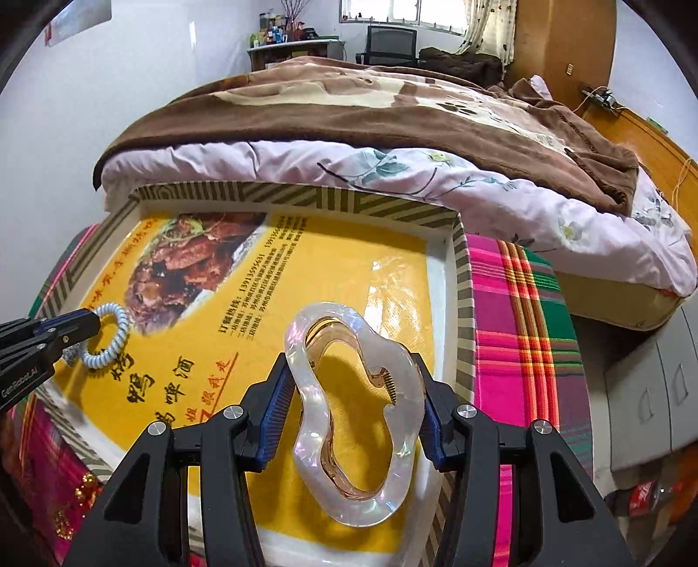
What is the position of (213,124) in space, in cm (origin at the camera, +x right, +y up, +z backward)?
(-31.3, 39.3, -48.1)

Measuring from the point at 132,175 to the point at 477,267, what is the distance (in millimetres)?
714

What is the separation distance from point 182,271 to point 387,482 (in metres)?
0.195

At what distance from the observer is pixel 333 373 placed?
5.53 inches

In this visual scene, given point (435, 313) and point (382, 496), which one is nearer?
point (382, 496)

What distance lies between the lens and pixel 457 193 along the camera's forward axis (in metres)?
0.368

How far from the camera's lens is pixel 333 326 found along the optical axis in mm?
112

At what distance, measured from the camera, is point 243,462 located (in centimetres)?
6.0

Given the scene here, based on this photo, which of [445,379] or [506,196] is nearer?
[445,379]

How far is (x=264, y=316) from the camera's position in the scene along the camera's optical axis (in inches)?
6.27

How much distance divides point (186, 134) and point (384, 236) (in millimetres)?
560

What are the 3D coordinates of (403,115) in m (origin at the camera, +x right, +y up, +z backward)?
(0.136, 0.430, -0.538)

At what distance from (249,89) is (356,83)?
35.6cm

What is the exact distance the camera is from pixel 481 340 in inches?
6.09

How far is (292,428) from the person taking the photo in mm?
119

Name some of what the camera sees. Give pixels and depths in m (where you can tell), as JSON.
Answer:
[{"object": "box", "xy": [463, 279], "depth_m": 0.147}, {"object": "hair tie", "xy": [109, 338]}]

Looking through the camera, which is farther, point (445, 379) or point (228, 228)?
point (228, 228)

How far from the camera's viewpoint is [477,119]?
0.615 meters
